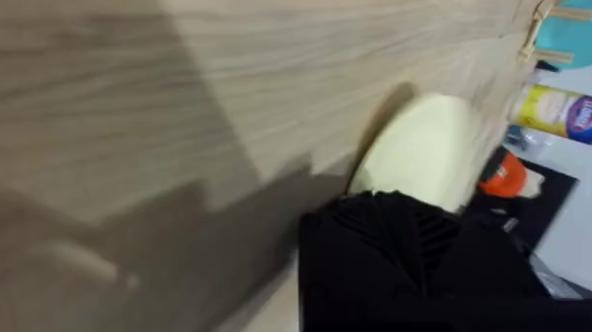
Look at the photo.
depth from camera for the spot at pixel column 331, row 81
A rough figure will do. ~144 mm
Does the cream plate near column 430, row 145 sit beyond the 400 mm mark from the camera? nope
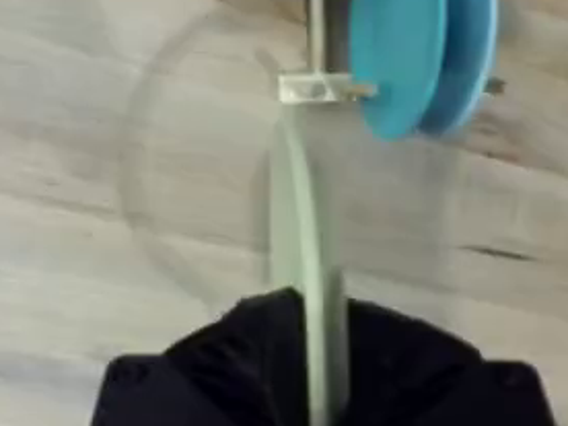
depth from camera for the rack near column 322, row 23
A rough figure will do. ~436 mm
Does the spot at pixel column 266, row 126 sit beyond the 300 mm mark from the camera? yep
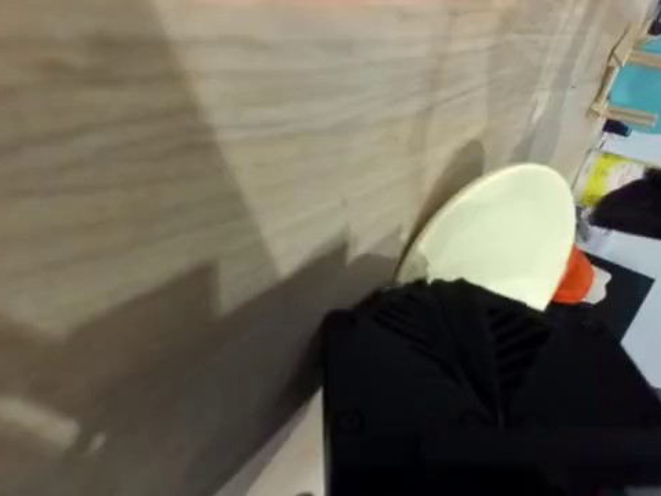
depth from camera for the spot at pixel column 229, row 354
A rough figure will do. ~113 mm
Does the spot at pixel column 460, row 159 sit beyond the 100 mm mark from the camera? yep
